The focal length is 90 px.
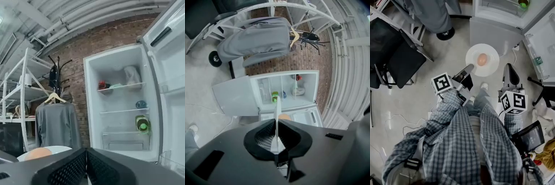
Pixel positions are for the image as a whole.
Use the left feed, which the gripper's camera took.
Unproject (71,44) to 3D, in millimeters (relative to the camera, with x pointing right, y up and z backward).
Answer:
(-401, 957, -1618)

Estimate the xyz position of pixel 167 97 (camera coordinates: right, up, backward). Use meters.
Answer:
(0.347, -0.009, -0.341)

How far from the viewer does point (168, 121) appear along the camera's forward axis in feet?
1.04

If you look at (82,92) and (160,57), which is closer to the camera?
(160,57)

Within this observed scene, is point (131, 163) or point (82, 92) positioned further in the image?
point (82, 92)

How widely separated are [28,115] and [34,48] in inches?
62.40

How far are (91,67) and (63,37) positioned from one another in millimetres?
1495

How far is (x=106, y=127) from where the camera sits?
0.86 meters

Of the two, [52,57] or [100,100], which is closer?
[100,100]

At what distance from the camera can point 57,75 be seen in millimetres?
959

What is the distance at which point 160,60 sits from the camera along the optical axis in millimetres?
377

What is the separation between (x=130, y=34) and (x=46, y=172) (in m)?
1.55

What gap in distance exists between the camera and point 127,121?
87.8 centimetres

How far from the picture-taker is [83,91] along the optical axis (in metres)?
1.31

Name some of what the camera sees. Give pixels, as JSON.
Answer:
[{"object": "plate", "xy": [53, 150]}, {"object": "fridge shelves", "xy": [123, 111]}]

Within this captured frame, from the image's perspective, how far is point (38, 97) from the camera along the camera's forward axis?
64.73 inches

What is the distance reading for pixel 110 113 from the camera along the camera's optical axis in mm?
965

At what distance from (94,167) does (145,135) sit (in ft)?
2.08
